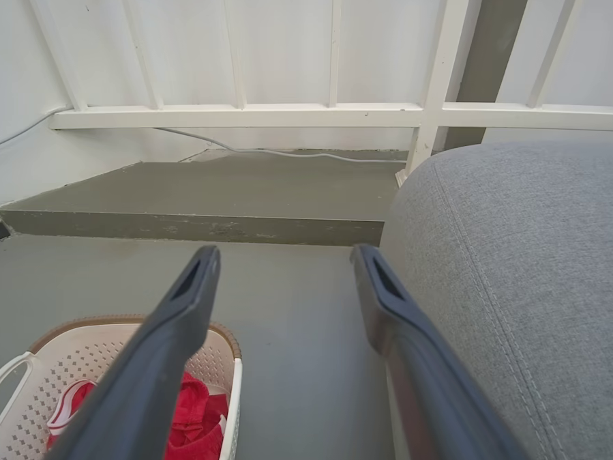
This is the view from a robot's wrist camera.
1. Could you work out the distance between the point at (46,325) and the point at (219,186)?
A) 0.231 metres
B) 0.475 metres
B)
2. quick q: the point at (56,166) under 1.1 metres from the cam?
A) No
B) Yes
B)
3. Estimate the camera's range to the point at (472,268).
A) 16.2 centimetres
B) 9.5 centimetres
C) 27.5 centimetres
C)
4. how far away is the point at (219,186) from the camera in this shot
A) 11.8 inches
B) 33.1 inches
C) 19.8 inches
B)
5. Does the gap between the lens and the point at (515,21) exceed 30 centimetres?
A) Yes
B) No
A)
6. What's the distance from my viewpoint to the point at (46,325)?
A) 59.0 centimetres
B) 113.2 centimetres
A)
